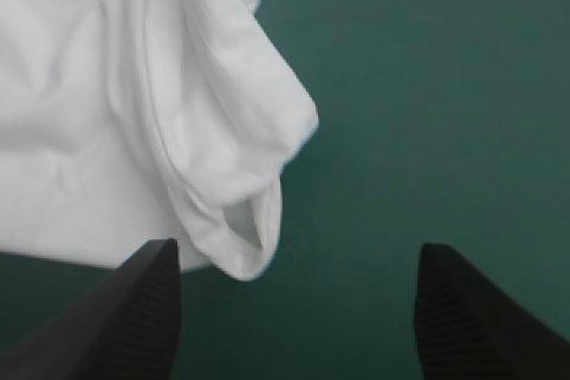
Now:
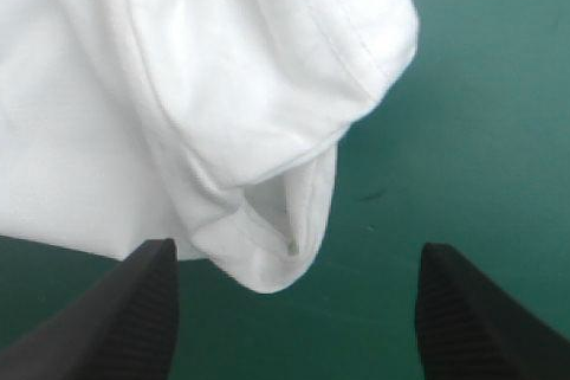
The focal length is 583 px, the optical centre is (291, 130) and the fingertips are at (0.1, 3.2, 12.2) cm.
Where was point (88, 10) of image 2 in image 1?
[131, 121]
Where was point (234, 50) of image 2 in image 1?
[213, 134]
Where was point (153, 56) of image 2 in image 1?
[167, 139]
